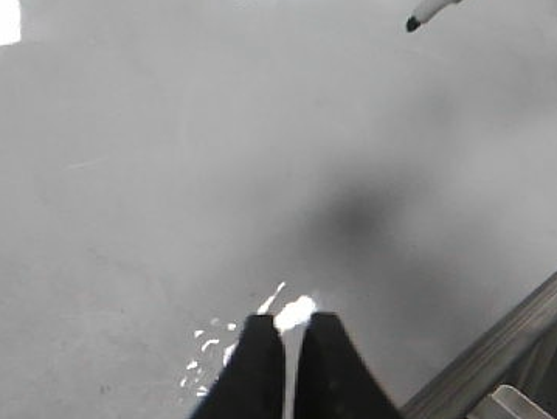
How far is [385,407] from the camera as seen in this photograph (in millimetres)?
88

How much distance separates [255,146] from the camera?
0.31 m

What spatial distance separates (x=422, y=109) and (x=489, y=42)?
0.296 feet

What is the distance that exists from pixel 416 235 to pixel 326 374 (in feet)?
0.88

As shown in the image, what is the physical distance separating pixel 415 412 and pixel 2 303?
0.571 feet

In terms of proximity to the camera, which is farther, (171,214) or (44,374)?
(171,214)

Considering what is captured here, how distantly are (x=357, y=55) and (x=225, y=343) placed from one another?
15.6cm

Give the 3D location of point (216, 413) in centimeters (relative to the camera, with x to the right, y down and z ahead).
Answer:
(-0.7, 2.2, 8.5)

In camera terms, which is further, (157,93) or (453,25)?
(453,25)

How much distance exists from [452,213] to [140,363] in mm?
184

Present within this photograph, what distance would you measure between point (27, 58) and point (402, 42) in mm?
199

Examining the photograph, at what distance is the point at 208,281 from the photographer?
0.918 ft

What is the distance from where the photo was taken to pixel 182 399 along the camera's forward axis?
264 millimetres

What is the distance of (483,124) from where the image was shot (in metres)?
0.41

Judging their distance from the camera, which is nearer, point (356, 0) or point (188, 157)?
point (188, 157)

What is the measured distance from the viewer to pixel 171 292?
0.885 feet

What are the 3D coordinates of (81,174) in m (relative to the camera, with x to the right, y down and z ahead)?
(-0.066, -0.012, 0.258)

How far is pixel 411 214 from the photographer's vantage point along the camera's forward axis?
0.36 metres

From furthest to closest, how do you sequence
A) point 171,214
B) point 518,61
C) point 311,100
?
point 518,61, point 311,100, point 171,214

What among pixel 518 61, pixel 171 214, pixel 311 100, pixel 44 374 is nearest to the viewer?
pixel 44 374

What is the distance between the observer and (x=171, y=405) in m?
0.26

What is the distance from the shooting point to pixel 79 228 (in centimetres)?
25.4

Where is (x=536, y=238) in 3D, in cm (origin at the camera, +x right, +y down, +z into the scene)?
(14.1, 1.5, 41.8)
